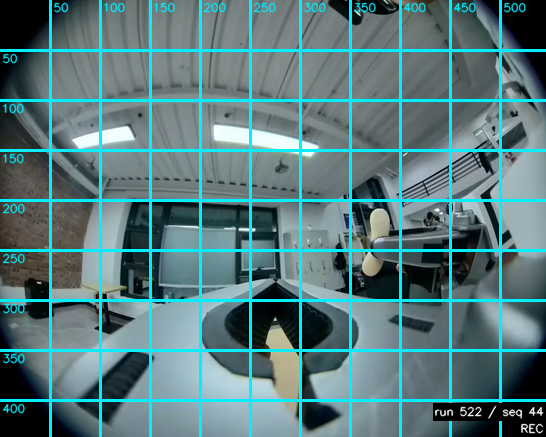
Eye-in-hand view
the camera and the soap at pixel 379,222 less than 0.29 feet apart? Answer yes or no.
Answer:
No
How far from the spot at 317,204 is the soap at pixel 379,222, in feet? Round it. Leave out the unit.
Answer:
11
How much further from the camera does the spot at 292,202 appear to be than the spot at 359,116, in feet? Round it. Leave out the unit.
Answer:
6
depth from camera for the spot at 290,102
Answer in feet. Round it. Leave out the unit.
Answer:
4
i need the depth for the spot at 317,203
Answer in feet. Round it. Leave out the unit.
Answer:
11
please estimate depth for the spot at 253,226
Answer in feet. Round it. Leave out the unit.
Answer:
10
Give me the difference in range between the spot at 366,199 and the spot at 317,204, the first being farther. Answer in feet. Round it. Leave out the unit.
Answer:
5
